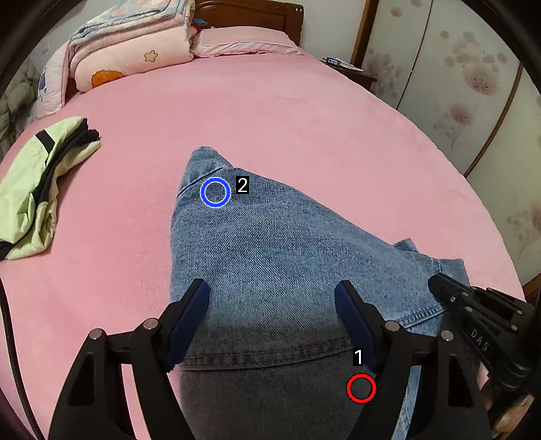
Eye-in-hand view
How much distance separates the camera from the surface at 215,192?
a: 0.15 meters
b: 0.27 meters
a: 0.15 meters
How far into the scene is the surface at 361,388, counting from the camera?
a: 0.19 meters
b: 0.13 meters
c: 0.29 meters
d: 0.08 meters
d: 0.08 meters
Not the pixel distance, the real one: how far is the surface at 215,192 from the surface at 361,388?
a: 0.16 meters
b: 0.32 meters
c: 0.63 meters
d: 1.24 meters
a: 0.16 meters
